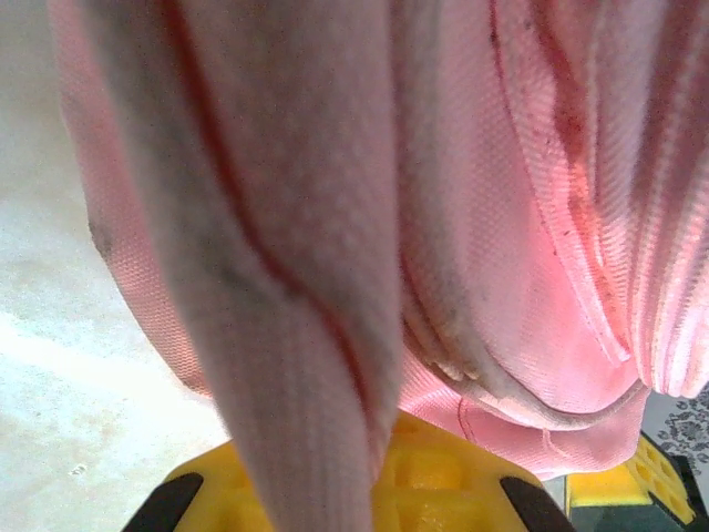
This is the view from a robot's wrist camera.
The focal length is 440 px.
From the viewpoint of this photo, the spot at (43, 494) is 162 mm away.
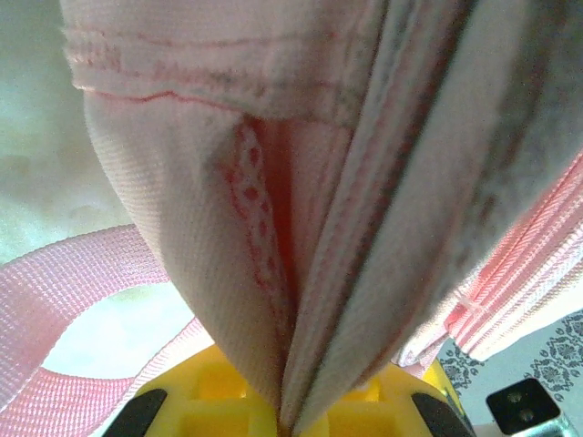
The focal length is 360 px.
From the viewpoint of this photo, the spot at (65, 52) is 97 mm away.
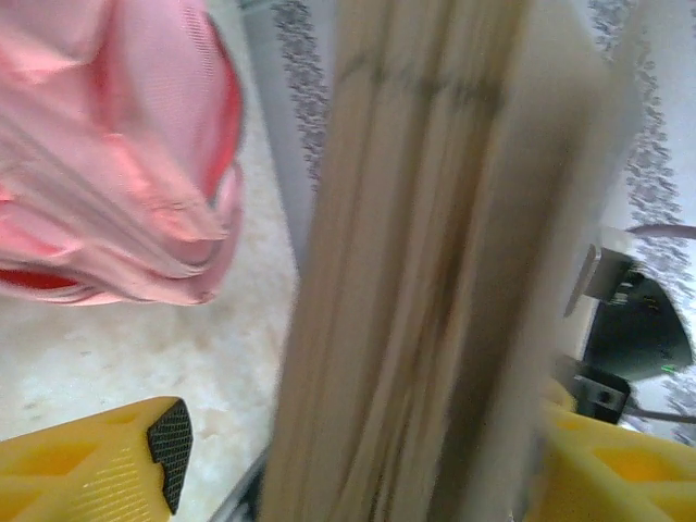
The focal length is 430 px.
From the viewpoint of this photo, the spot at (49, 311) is 273 mm away.
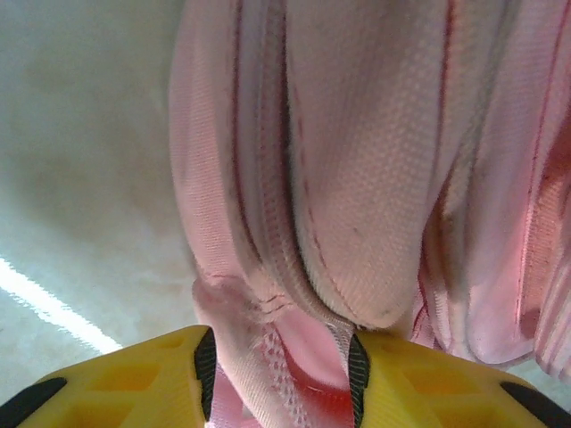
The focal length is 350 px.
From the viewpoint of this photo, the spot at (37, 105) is 91 mm away.
